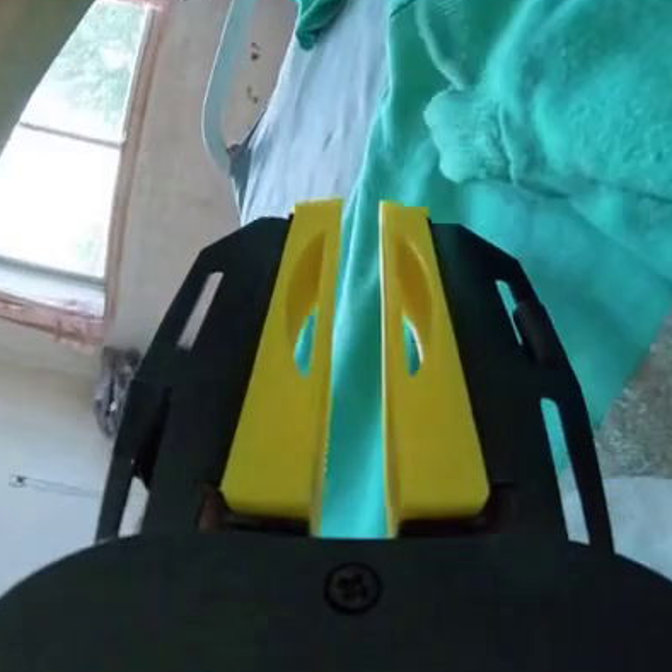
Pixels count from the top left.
- Roughly how much farther back than the point at (425, 626) is the point at (604, 270)?
1: 0.059m
2: 0.028m
- 1
